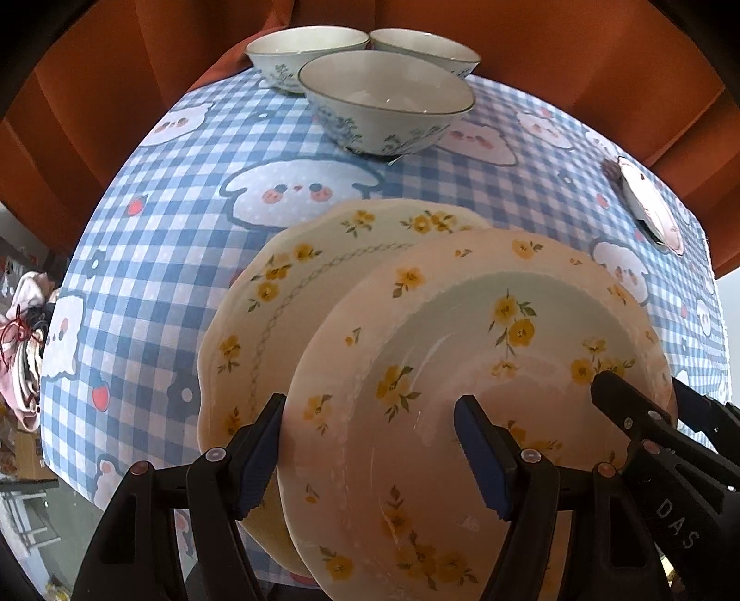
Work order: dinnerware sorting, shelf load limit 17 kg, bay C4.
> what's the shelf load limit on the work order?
The shelf load limit is 17 kg.
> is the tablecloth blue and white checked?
Yes, it has a blue and white check pattern.
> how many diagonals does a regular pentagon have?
A regular pentagon has five diagonals.
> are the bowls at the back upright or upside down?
The bowls are upright.
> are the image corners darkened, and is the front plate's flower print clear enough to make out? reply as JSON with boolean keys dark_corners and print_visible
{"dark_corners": true, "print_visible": true}
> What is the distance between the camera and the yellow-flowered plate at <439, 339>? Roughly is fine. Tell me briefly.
0.12 m from the camera.
